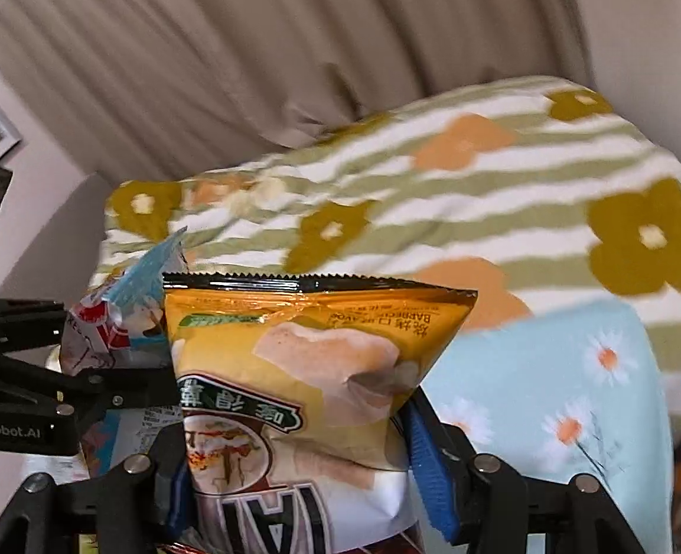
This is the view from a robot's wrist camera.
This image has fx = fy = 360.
Question: Depth comparison between the orange barbecue chip bag at x=297, y=404 and the surface at x=505, y=180: which is farther?
Answer: My answer is the surface at x=505, y=180.

Question: Would you say the surface at x=330, y=195 sits under 200 centimeters away from the camera? (Y/N)
Answer: Y

Question: What's the range from the camera to the surface at x=562, y=120? A rough figure will do.
Answer: It's roughly 74 centimeters from the lens.

Question: Can you tell how far the surface at x=305, y=97 is from the camera? A rough figure will do.
Answer: I'd say 121 centimeters.

Question: So how far away from us is the surface at x=224, y=314 in this picture? A rough figure will do.
Answer: Somewhere near 9 centimeters.

Question: Can you measure the orange barbecue chip bag at x=297, y=404 to the surface at x=224, y=314? A rough figure will do.
Answer: Looks like 3 centimeters.

